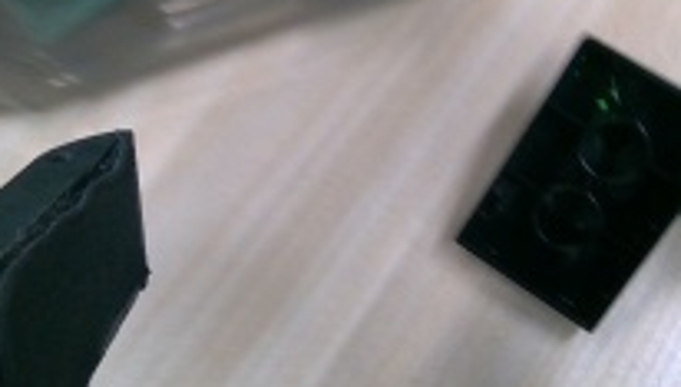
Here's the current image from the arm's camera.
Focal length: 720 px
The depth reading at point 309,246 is 6.1 inches.
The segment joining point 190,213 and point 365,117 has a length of 1.7 inches.
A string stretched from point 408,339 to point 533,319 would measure 1.0 inches.
